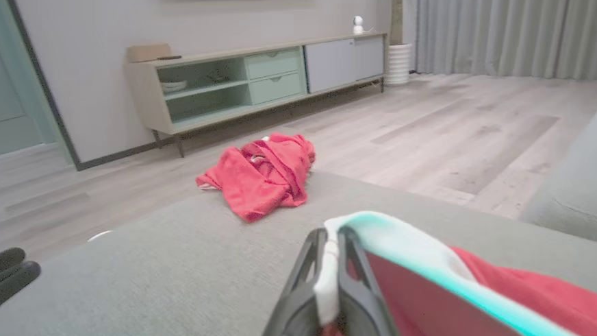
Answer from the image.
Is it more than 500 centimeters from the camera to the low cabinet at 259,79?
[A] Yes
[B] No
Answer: B
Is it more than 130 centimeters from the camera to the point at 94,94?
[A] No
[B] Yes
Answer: B
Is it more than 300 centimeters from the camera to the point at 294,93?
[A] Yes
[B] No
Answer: B
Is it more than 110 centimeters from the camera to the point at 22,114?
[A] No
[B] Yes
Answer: B
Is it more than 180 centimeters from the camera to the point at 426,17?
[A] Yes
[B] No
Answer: A
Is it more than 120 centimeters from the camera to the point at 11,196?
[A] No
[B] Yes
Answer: B
